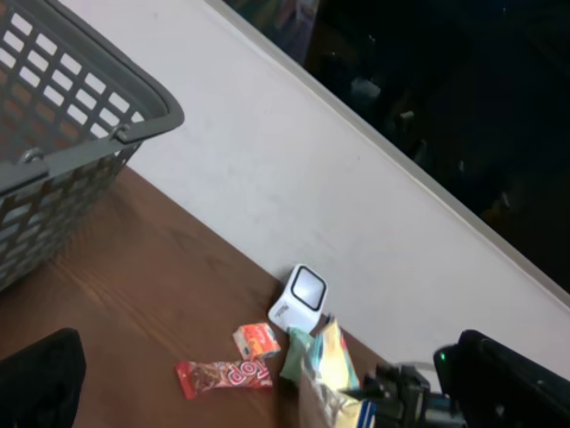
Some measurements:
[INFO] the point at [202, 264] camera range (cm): 72.2
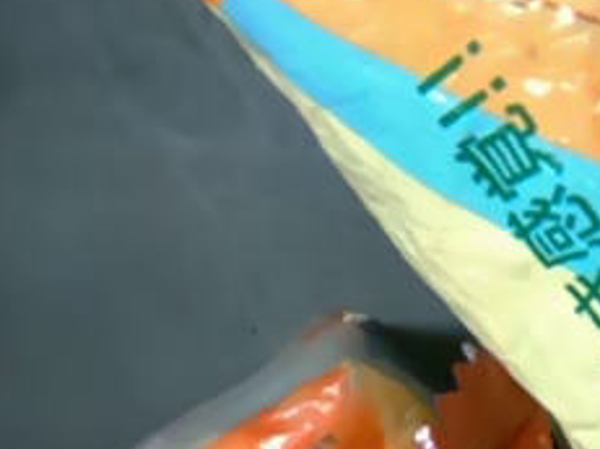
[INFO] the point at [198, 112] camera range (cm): 11.0
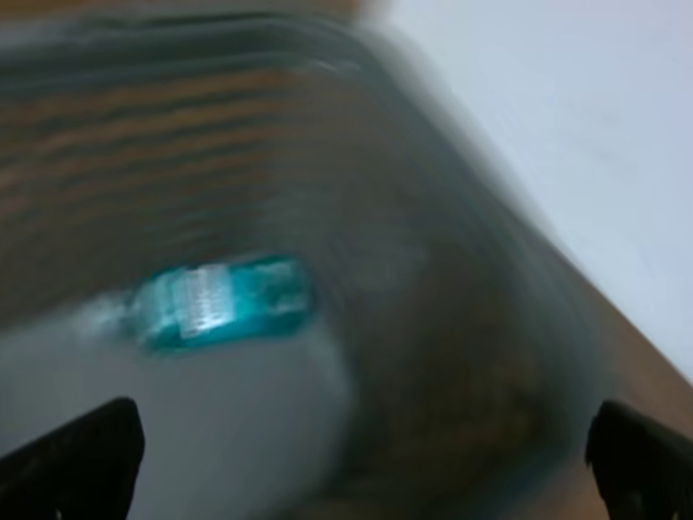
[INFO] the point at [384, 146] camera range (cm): 33.2
